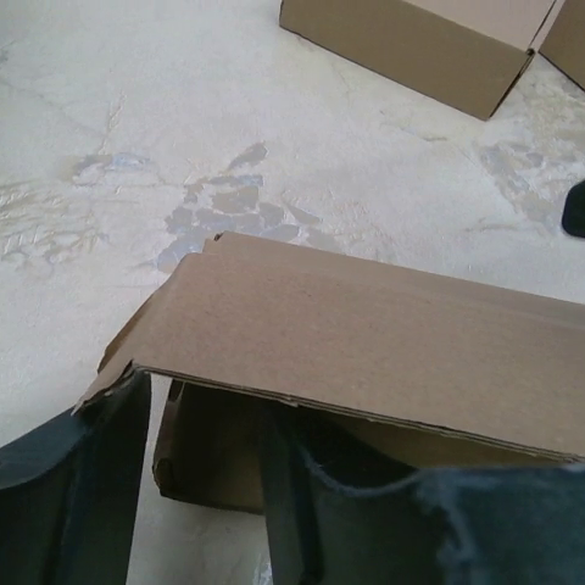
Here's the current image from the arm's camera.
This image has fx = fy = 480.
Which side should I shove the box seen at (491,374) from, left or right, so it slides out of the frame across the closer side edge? left
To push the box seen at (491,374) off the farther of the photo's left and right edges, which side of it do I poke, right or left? right
